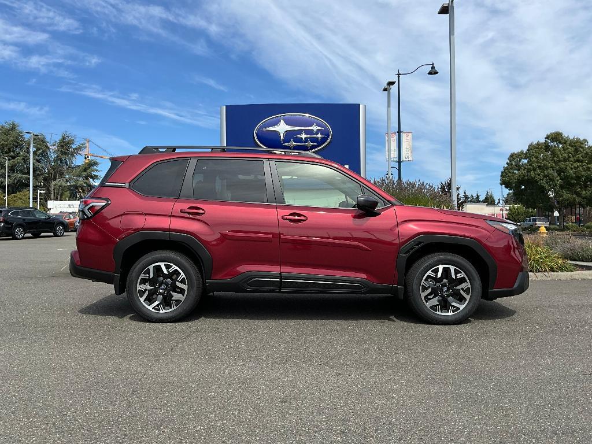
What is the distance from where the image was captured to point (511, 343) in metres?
4.18

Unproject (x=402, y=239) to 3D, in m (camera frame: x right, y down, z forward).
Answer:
(1.11, 0.18, 4.77)

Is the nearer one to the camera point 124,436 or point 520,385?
point 124,436

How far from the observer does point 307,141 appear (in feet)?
46.2

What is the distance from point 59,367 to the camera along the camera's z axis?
11.6 feet

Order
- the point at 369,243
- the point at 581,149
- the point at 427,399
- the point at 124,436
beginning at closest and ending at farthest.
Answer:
1. the point at 124,436
2. the point at 427,399
3. the point at 369,243
4. the point at 581,149

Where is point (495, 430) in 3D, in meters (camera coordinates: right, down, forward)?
(1.10, 1.15, 2.53)

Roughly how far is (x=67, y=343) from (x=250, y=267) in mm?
1827

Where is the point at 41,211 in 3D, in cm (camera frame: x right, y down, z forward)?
(-1406, -56, 2533)

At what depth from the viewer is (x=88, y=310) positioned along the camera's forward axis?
5492mm

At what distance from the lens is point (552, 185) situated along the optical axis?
40.0 metres

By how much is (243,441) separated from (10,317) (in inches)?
159

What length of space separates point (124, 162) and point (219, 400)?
3.23 metres

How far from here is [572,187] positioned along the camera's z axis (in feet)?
130

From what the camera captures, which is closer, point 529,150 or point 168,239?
point 168,239

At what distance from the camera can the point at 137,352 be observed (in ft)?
12.8

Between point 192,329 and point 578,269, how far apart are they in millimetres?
7761

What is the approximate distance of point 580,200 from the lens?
39281 mm

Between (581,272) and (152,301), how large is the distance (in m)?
7.65

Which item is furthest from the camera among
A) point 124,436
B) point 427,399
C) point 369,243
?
point 369,243

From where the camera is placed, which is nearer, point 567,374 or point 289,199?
point 567,374

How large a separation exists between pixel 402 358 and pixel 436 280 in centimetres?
131

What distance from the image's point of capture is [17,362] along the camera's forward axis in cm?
365
